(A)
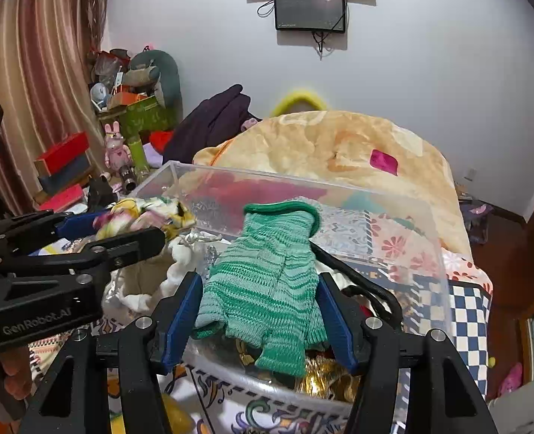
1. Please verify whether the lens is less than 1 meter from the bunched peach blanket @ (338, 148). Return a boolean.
True
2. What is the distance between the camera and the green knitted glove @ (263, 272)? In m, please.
About 0.118 meters.
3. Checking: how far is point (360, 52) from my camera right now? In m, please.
About 1.007 meters.
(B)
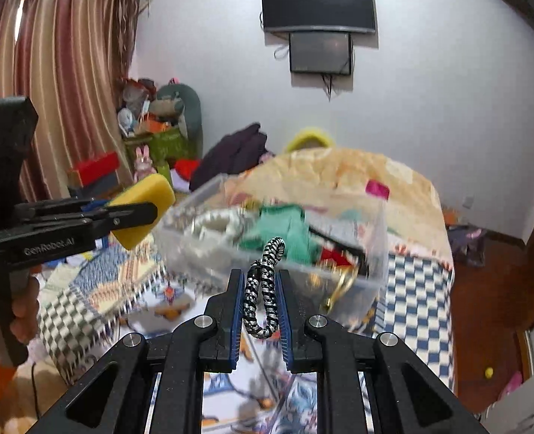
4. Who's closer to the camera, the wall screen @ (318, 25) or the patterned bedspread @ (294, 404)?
The patterned bedspread.
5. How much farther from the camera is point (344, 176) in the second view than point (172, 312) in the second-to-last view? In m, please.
0.676 meters.
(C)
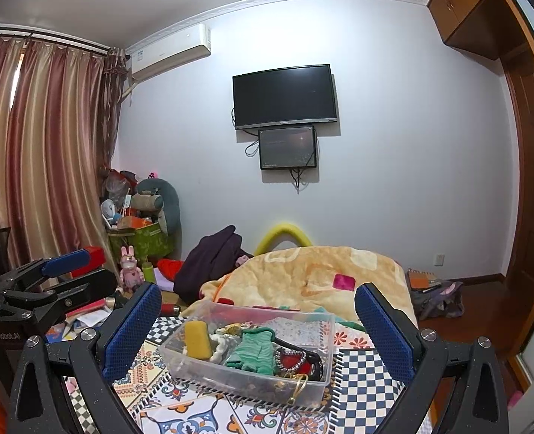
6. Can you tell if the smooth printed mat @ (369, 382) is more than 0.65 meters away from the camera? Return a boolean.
False
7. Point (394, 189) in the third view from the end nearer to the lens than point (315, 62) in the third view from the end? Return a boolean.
True
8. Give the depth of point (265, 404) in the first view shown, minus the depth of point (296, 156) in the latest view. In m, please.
-1.408 meters.
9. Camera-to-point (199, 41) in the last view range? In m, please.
About 1.431 meters.
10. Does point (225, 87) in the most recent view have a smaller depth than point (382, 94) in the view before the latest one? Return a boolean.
False
